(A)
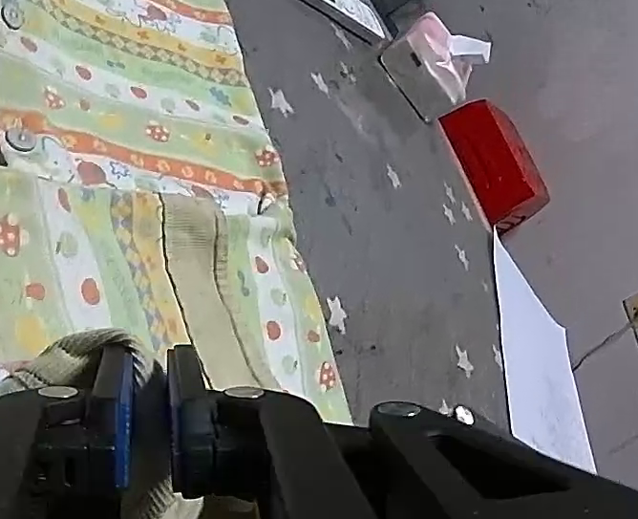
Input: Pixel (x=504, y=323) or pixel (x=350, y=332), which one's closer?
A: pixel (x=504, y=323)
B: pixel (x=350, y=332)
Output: B
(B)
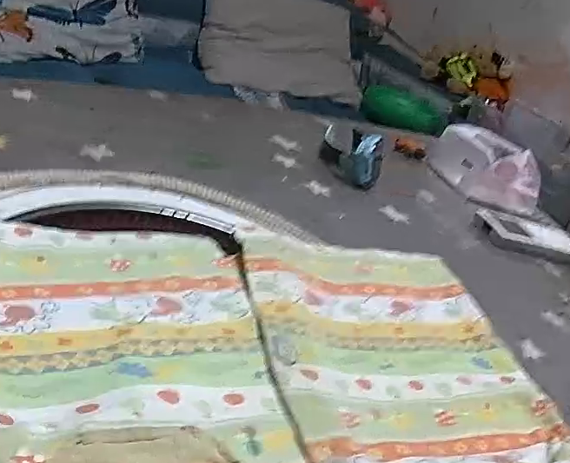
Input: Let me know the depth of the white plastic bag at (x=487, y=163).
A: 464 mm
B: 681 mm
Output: B
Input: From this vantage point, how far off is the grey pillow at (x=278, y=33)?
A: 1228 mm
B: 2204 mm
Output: B
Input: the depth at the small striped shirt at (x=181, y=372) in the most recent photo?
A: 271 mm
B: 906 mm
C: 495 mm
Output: A
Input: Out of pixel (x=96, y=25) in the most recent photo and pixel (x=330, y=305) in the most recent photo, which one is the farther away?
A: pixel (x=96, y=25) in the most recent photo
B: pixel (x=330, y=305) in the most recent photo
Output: A
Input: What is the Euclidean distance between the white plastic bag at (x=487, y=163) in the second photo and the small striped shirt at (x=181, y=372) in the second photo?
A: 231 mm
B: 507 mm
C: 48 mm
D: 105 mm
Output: B
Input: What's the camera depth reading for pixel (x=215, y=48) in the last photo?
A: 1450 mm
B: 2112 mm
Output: B
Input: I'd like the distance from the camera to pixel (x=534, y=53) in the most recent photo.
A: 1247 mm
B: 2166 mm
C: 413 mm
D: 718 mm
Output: B
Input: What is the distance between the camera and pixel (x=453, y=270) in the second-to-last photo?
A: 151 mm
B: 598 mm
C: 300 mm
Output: B
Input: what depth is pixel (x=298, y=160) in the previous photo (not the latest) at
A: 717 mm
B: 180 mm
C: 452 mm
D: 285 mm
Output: C
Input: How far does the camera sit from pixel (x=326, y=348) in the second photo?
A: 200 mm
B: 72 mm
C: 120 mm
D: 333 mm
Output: D
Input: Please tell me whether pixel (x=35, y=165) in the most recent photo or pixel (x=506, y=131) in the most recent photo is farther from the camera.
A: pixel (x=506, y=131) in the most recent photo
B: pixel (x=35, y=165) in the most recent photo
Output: A
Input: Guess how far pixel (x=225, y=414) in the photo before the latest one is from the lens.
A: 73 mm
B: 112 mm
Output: B
